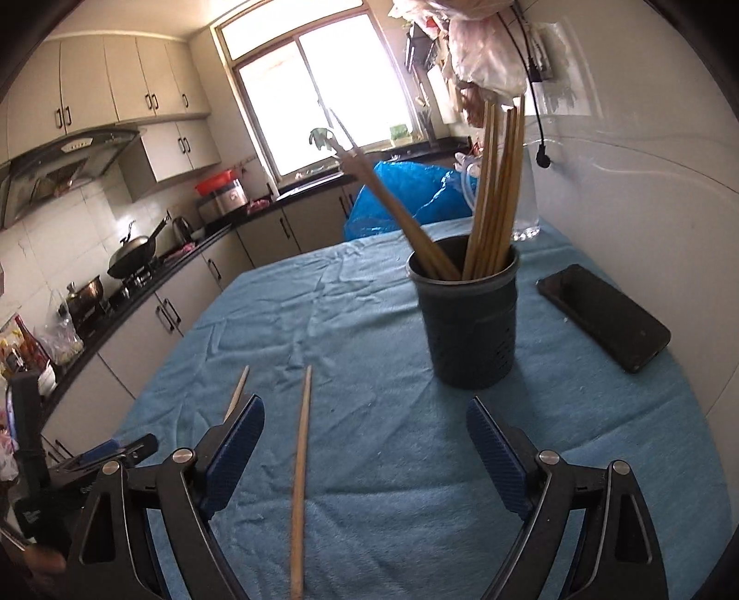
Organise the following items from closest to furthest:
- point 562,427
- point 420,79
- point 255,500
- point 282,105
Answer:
point 562,427 → point 255,500 → point 420,79 → point 282,105

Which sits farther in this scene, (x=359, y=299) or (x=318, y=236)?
(x=318, y=236)

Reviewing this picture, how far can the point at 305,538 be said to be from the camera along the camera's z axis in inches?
5.75

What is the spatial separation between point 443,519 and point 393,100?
2148 mm

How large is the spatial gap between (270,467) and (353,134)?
82.35 inches

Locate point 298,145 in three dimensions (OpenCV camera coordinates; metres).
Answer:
(-0.497, -1.315, 1.805)

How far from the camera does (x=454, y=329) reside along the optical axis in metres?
0.182

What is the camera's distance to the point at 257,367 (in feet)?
1.076

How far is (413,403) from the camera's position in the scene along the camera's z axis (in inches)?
8.69

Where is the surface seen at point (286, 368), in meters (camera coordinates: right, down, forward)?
(-0.087, 0.055, 0.309)

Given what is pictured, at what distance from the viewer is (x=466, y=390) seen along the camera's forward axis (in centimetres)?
21.4

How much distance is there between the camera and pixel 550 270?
0.979 feet

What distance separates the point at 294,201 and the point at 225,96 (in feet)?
4.092

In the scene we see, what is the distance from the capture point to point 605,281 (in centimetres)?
24.3

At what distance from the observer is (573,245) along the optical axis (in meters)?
0.326

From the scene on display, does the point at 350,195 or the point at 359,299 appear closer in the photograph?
the point at 359,299

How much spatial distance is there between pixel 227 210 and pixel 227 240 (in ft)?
0.621
